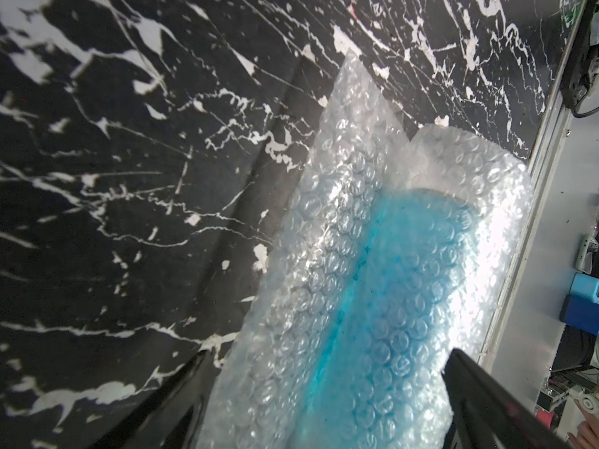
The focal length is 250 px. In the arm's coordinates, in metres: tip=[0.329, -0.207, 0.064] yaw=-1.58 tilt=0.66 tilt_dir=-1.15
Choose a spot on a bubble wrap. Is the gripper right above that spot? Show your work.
Bubble wrap: at (377, 205)
Where the gripper would land: (289, 316)
Offset right in the picture ≈ 0.058 m
Offset up in the picture ≈ 0.047 m
Picture right, in the arm's axes = (cos(yaw), sin(yaw)) = (cos(-1.58), sin(-1.58)) = (-0.009, -1.000)
Picture up, in the arm's axes = (-sin(yaw), cos(yaw)) = (1.000, -0.009)
Move = offset right · picture right + offset up · picture up = 0.058 · (-0.009, -1.000) + 0.047 · (1.000, -0.009) = (0.046, -0.058) m
Target = tip + move = (0.329, -0.207) + (0.046, -0.058) = (0.375, -0.265) m
Length of the move = √(0.046² + (-0.058)²) = 0.074 m
Lined up (within 0.02 m)? 0.074 ≥ 0.02, so no
